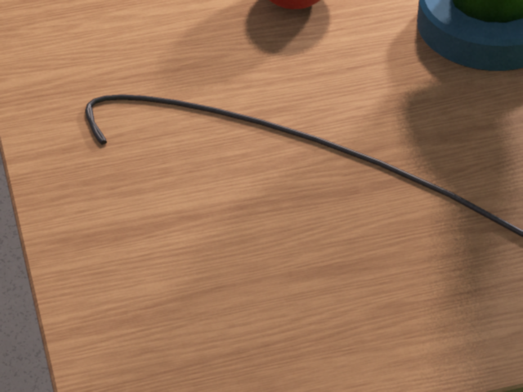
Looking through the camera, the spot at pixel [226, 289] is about four feet away.
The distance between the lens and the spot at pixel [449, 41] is four feet.
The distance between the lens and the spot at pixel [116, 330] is three feet.
